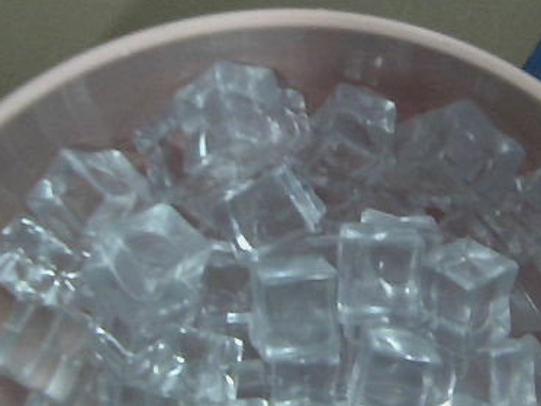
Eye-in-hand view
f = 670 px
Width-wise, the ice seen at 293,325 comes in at 0.022 m.
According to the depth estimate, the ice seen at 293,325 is 0.181 m from the camera.
